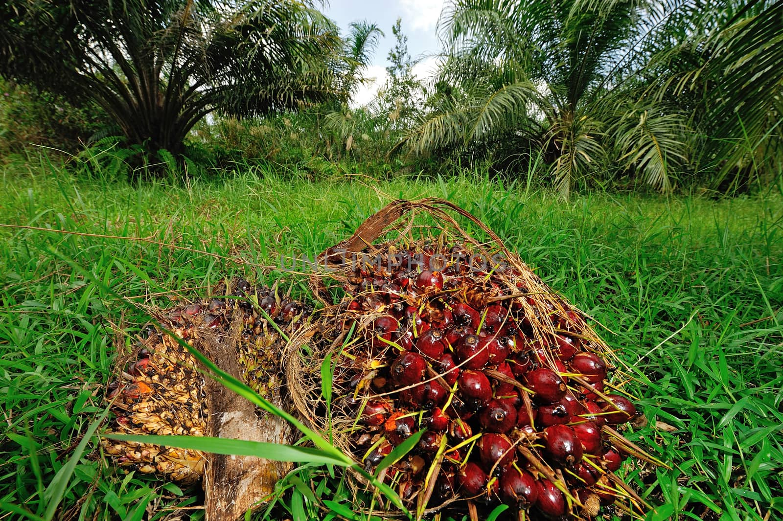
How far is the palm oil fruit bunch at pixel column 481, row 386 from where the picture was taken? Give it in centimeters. About 30.6 cm.
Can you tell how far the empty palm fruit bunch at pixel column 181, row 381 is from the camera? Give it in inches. About 15.9 in.
